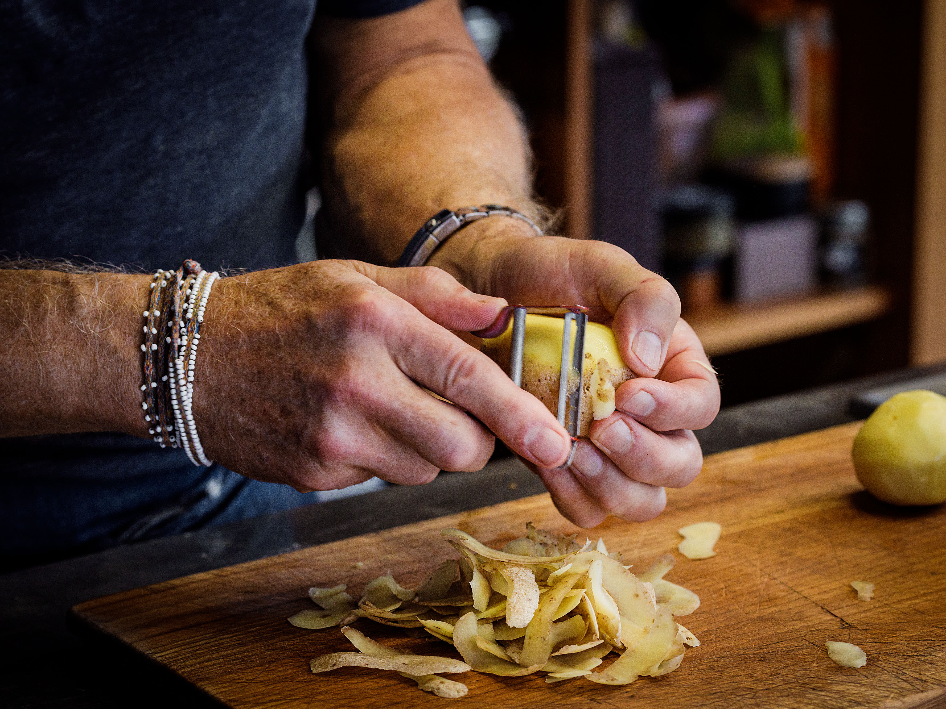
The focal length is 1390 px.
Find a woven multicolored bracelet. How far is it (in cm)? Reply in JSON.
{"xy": [175, 355], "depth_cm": 54.0}
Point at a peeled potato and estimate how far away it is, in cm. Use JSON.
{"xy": [551, 360], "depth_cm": 57.9}
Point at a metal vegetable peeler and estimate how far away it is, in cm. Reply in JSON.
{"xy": [568, 354], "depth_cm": 56.9}
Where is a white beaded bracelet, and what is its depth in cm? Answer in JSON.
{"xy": [189, 362], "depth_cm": 54.0}
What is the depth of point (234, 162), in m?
0.736
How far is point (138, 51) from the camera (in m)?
0.693
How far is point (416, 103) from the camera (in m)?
0.764
